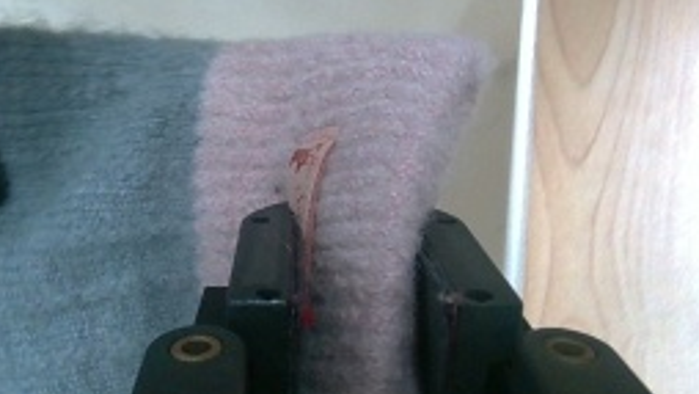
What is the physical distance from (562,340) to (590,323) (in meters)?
0.14

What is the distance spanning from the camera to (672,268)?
20.1 cm

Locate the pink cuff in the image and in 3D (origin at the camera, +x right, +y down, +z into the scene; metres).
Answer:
(356, 249), at (0.001, 0.008, 0.094)

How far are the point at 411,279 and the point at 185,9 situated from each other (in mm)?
226

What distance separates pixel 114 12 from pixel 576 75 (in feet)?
0.69

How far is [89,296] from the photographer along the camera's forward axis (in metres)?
0.12

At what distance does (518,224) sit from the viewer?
217 millimetres

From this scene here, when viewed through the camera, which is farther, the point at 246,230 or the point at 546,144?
the point at 546,144

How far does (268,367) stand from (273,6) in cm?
21.8

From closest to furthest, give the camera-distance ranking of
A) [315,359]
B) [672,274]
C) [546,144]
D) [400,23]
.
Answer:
[315,359] < [672,274] < [546,144] < [400,23]

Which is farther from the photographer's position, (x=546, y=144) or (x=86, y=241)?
(x=546, y=144)

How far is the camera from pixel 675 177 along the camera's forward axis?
0.679 feet

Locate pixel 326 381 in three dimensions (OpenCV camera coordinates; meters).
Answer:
(-0.004, 0.028, 0.088)

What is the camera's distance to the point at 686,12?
0.22 meters

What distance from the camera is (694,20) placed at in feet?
0.71

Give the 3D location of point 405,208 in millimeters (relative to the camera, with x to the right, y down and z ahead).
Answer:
(9, 2, 96)

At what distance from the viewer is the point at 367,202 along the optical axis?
0.10m

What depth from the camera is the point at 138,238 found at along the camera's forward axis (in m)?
0.12
